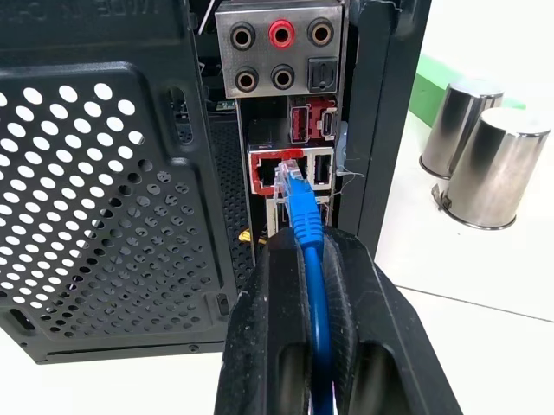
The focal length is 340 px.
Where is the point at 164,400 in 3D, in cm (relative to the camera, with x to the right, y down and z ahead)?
(-6.0, 10.7, 18.7)

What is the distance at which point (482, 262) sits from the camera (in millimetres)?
260

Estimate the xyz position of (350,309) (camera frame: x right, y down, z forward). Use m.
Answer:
(0.014, 0.018, 0.061)

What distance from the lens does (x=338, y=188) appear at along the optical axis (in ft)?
0.466

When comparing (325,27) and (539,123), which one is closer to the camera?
(325,27)

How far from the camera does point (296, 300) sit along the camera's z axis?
63 mm

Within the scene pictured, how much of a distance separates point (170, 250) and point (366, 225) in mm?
89

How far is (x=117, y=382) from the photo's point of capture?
195mm

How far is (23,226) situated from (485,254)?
0.300m

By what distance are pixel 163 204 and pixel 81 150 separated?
0.036 metres

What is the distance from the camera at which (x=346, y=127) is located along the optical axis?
124mm

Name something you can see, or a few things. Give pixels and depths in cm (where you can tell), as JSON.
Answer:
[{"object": "red-framed port", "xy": [268, 171], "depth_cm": 13.6}, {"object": "black tower", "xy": [103, 173], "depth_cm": 12.9}, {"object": "blue cable", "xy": [303, 220]}]

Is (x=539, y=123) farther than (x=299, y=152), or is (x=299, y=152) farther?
(x=539, y=123)

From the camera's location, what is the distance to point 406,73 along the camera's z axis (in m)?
0.109

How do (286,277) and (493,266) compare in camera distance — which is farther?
(493,266)

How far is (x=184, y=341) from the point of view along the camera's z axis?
0.661 feet

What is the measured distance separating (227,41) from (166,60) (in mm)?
20

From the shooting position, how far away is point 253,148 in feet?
0.421
